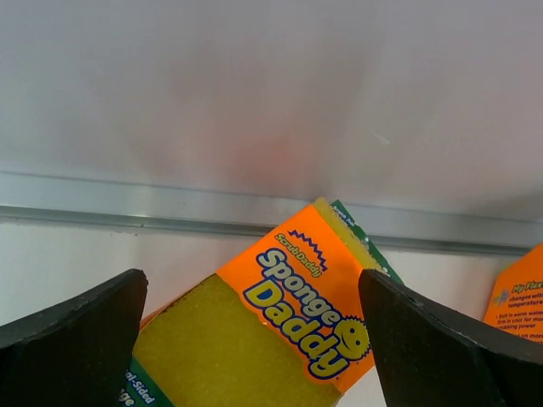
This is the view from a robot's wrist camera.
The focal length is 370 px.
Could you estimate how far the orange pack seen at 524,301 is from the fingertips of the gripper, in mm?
168 mm from the fingertips.
